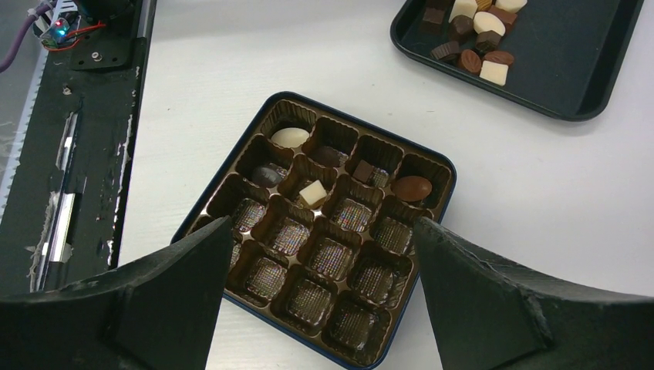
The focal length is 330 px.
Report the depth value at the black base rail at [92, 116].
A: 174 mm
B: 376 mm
B
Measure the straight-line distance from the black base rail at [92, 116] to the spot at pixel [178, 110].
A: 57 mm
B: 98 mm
B
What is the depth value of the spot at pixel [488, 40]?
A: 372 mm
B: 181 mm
A
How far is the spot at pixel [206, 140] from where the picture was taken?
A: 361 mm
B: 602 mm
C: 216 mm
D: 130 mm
A
